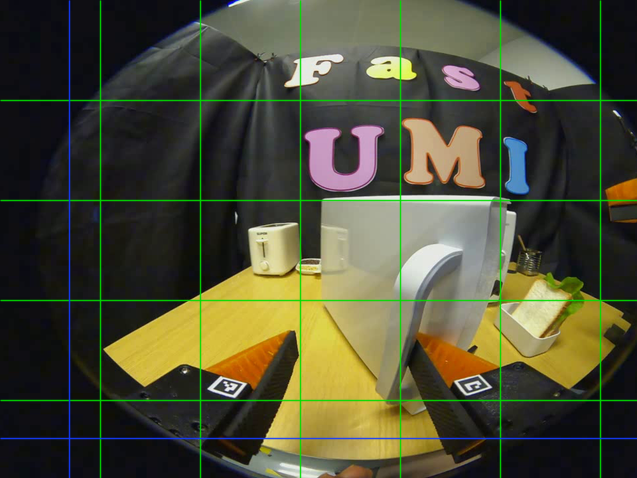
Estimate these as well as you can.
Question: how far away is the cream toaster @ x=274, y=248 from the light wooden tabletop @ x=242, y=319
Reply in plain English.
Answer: From the light wooden tabletop @ x=242, y=319 to the cream toaster @ x=274, y=248 it is 31.0 cm.

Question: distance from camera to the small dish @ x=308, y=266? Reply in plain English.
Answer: In this image, the depth of the small dish @ x=308, y=266 is roughly 71.6 cm.

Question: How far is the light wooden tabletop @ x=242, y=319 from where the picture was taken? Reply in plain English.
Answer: The light wooden tabletop @ x=242, y=319 has a depth from the camera of 37.4 cm.

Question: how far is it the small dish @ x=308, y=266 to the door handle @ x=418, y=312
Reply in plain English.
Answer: In the real scene, the small dish @ x=308, y=266 and the door handle @ x=418, y=312 are separated by 62.5 cm, point to point.

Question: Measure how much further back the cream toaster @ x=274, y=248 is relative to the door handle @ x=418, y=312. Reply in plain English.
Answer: The front-to-back separation from the door handle @ x=418, y=312 back to the cream toaster @ x=274, y=248 is 54.9 cm.

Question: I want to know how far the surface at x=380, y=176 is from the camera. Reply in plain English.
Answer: The range from the camera to the surface at x=380, y=176 is 71.9 cm.

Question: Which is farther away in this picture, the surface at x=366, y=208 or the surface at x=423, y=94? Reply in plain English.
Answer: Of the surface at x=366, y=208 and the surface at x=423, y=94, the one with the larger depth is the surface at x=423, y=94.

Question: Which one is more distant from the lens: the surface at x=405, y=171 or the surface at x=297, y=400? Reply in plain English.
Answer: In terms of distance to the camera, between the surface at x=405, y=171 and the surface at x=297, y=400 the larger belongs to the surface at x=405, y=171.

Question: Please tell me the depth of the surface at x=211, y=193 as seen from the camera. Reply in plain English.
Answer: The camera is separated from the surface at x=211, y=193 by 72.3 cm.

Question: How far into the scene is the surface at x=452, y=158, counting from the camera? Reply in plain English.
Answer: The surface at x=452, y=158 is at a depth of 61.7 cm.

